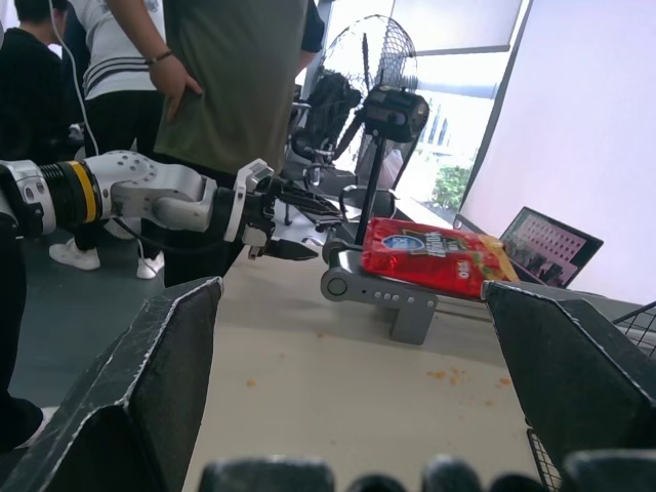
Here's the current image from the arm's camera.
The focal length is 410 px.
Operator: I need the actual distance from the bag at (437, 256) to the laptop at (543, 241), not the on-screen one.
Options: 64.3 cm | 37.1 cm
Robot: 64.3 cm
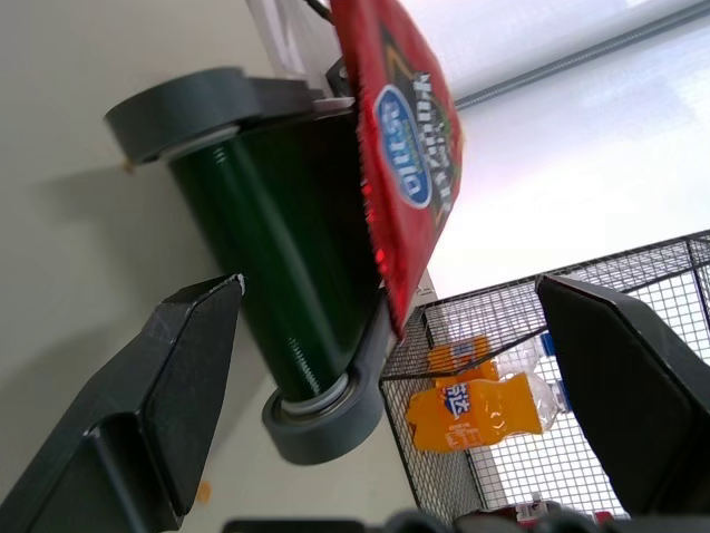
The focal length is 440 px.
Operator: I need the actual distance from point (655, 427) to the belt at (282, 278), not the on-screen one.
Options: 9.1 cm | 28.1 cm | 16.0 cm | 5.2 cm
Robot: 9.1 cm
